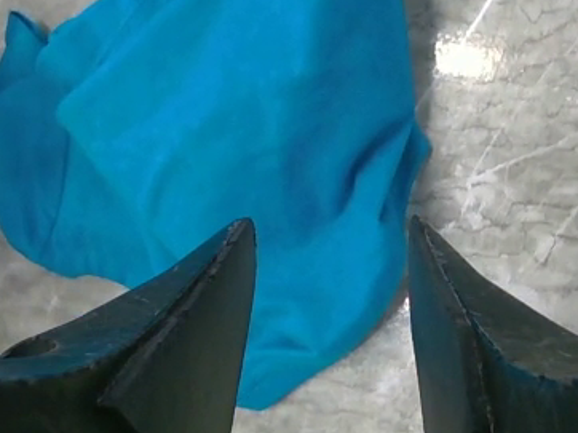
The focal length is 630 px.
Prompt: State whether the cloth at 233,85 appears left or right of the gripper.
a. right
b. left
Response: b

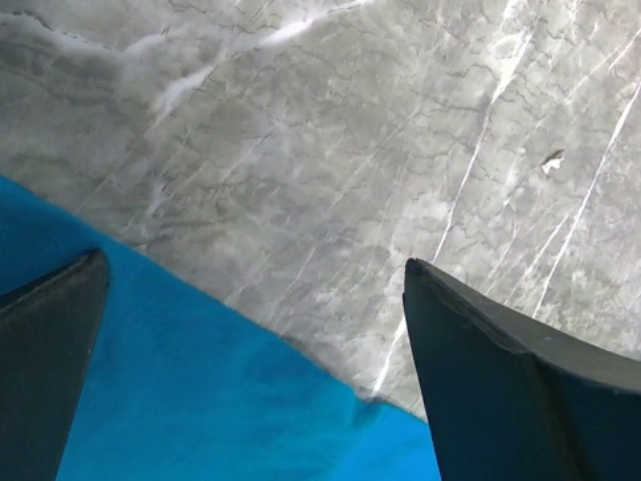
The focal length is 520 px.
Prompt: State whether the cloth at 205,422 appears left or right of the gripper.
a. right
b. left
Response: b

